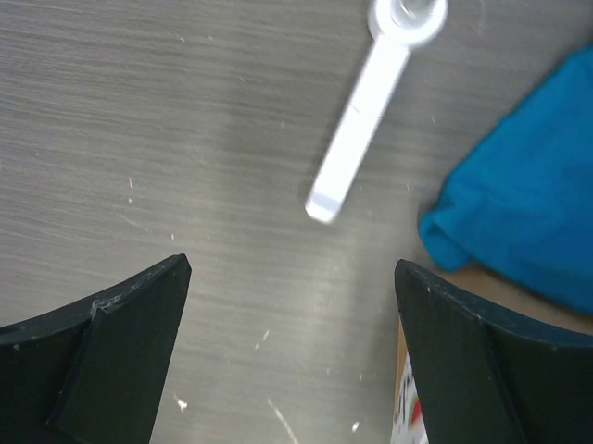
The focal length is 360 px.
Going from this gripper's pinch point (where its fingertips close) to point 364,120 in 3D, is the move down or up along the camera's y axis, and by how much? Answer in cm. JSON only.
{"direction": "up", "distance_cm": 10.4}

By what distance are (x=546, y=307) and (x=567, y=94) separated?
0.584 ft

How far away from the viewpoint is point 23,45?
345 millimetres

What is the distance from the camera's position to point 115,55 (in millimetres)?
338

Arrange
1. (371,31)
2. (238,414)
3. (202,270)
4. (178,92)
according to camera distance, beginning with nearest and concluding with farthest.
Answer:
(371,31)
(178,92)
(202,270)
(238,414)

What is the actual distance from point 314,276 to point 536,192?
0.212 metres

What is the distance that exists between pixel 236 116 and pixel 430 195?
0.194 metres

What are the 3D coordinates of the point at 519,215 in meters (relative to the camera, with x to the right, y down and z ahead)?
(0.196, -0.007, 0.316)

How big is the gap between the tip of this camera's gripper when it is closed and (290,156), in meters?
0.206

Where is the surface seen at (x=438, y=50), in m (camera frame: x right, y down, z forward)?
(0.123, -0.151, 0.313)

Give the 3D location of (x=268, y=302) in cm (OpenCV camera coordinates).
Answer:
(-2.9, 7.9, 36.7)

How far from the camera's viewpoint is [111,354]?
87 millimetres

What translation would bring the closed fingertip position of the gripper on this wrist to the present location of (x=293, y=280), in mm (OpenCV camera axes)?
(-1, 40, 211)

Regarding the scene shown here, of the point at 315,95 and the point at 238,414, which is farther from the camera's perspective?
the point at 238,414

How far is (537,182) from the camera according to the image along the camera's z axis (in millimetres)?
315

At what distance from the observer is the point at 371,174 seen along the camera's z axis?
1.102ft

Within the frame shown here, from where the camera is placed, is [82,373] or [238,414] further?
[238,414]

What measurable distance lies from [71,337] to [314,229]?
285 millimetres

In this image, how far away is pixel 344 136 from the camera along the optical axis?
31.3 centimetres

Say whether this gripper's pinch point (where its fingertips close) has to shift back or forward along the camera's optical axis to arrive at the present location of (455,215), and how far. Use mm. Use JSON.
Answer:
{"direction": "forward", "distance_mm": 159}

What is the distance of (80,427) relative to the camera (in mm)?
79

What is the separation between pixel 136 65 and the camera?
1.108 ft

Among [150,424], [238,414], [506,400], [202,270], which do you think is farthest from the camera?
[238,414]

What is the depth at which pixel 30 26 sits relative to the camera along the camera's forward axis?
34.1cm

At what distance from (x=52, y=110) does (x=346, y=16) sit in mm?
295

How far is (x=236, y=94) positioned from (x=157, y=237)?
0.526 ft

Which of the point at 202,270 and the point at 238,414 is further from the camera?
the point at 238,414
